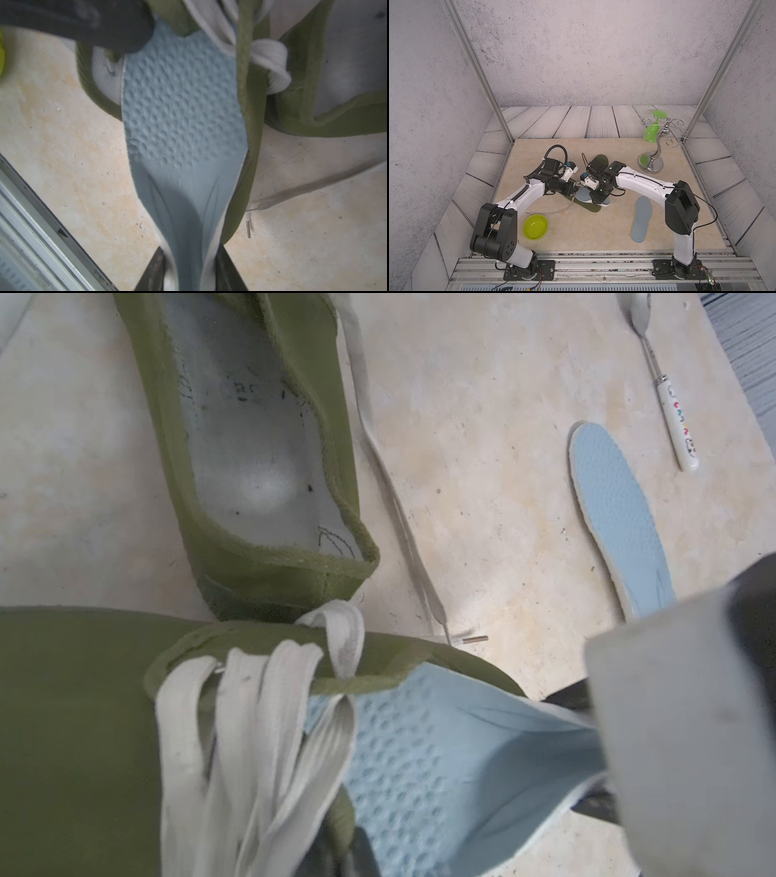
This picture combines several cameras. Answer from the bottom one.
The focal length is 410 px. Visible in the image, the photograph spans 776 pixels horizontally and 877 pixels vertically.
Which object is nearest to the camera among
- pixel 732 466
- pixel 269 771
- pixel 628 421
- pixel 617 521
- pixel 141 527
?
pixel 269 771

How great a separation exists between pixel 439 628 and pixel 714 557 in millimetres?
337

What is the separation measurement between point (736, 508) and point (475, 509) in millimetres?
362

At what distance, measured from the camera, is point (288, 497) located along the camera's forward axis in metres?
0.198

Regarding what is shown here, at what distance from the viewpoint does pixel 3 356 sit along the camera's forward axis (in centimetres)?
15.1

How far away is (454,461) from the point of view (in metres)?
0.281

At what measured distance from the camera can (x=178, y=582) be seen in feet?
0.568

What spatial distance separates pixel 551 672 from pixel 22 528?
11.78 inches

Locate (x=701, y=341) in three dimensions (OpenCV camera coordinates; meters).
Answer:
(0.329, -0.243, 0.517)

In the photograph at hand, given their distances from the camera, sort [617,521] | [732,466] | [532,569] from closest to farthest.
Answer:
[532,569] < [617,521] < [732,466]

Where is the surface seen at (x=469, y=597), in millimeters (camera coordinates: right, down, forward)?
(48, 8, 266)

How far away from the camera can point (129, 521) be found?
0.166 meters

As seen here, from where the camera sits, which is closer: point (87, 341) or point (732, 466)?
point (87, 341)

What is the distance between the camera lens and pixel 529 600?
29.5 cm

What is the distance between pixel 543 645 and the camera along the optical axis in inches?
11.57

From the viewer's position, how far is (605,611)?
0.337m

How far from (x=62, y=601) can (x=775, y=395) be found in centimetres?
76.5

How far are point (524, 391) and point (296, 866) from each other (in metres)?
0.338

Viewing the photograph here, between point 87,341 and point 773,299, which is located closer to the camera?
point 87,341

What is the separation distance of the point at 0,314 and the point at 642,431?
0.463 m

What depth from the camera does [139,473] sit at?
172 millimetres

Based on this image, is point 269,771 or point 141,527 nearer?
point 269,771

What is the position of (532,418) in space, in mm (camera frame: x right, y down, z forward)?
(104, -114, 334)
